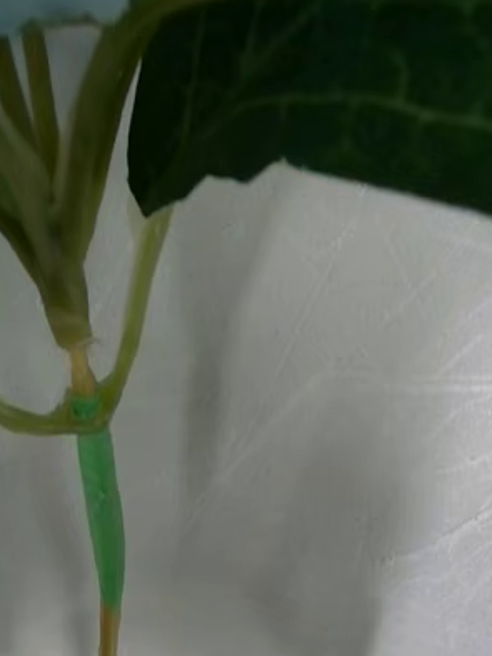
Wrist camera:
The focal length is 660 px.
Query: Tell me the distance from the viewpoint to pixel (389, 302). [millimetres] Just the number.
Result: 87
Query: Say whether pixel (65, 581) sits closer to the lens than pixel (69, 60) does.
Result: nope
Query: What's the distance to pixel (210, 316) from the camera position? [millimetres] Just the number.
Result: 87
